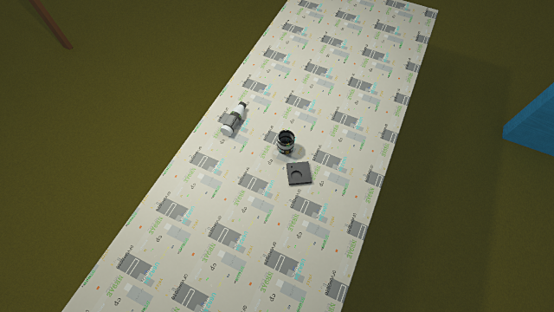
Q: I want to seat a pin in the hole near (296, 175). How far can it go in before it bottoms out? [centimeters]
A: 0.9
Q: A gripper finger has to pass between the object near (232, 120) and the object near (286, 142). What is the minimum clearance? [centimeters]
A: 16.7
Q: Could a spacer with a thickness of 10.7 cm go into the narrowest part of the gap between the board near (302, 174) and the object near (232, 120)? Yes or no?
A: Yes
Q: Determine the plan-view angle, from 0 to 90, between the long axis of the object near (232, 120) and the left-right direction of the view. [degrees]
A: 66
